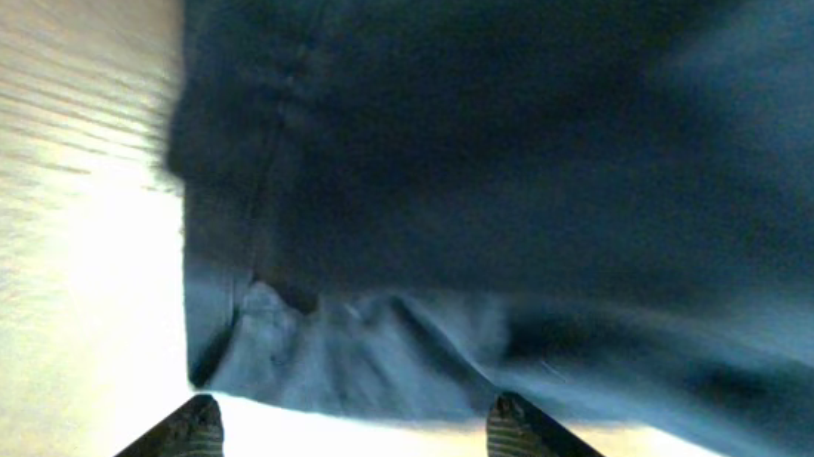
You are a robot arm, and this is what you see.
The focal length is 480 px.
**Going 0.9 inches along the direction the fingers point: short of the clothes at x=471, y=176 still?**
Yes

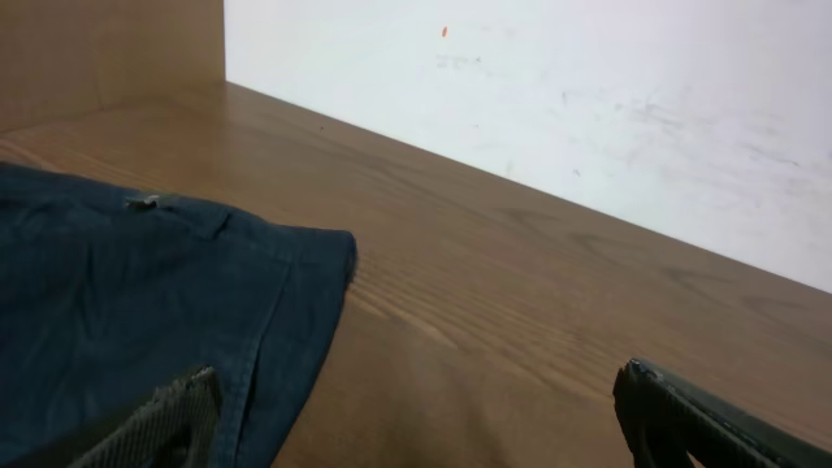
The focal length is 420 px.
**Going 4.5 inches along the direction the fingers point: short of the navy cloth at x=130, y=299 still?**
Yes

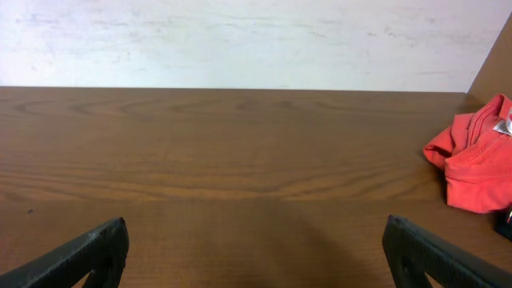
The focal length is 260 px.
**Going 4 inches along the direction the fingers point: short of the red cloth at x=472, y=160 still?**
Yes

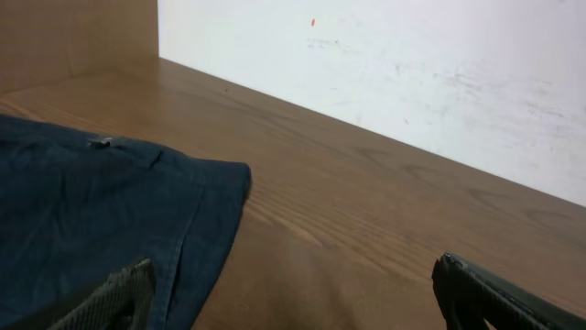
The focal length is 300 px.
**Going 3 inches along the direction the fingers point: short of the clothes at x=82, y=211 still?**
Yes

